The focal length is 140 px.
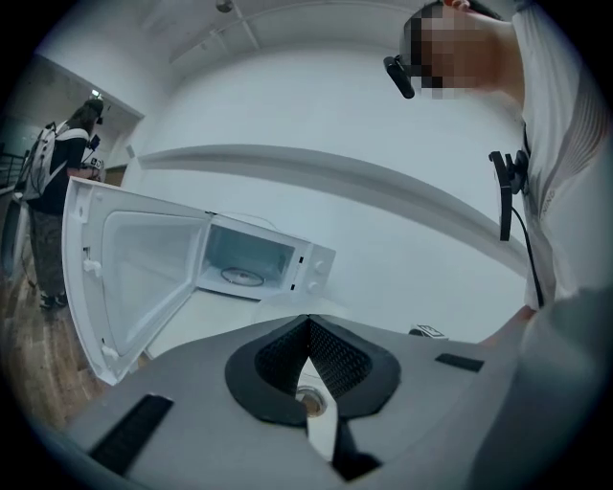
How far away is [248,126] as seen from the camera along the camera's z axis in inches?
30.24

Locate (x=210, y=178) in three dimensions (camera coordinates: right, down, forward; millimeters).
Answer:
(-811, -555, 1012)

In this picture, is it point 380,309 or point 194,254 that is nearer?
point 194,254

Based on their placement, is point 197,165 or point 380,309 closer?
point 380,309

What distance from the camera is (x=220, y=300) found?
402mm

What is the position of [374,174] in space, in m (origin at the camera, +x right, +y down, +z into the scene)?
(0.366, -0.387, 0.709)

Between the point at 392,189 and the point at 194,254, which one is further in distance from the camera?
the point at 392,189

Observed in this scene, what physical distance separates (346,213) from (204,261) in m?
0.719

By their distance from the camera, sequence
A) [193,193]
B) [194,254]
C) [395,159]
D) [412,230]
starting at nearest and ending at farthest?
[194,254], [395,159], [412,230], [193,193]

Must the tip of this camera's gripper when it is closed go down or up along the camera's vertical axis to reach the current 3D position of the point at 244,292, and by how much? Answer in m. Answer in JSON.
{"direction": "down", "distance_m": 0.110}

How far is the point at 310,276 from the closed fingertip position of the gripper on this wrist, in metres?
0.387

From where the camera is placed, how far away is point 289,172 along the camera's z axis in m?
0.871

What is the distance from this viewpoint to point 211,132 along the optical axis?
2.758 feet

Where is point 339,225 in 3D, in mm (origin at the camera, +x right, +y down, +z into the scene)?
(182, -110, 803)

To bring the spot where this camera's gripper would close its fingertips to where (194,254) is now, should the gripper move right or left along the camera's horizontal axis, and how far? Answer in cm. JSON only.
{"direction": "left", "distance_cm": 32.0}

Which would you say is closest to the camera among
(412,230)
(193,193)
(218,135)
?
(412,230)

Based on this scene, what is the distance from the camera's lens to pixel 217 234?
0.591 m

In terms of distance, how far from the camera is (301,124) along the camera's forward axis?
697mm

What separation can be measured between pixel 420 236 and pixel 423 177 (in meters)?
0.331

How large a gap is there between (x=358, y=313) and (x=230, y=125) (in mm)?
1533

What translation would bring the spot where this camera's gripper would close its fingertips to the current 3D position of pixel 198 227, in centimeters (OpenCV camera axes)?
(-29.3, -9.9, 21.6)

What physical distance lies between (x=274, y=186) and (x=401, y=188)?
0.782m

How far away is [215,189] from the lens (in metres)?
0.993

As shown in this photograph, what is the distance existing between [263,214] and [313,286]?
60.9cm

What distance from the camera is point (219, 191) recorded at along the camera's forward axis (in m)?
0.982

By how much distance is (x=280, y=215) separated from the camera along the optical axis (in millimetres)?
874

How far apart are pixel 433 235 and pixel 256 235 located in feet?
3.074
